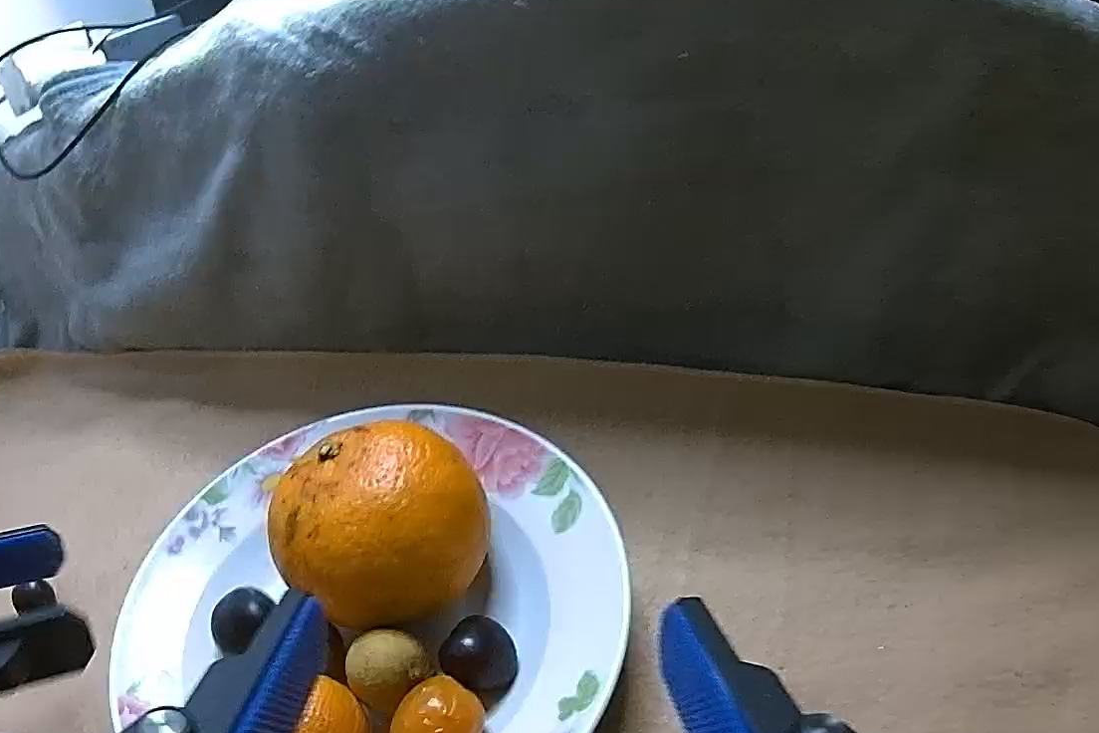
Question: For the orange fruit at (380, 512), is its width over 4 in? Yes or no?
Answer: No

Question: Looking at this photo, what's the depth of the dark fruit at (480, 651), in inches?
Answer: 7 in

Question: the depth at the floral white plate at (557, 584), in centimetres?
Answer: 19 cm

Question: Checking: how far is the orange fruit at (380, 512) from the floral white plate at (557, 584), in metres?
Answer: 0.06 m

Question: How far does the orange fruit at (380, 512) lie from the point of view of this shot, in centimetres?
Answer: 17 cm

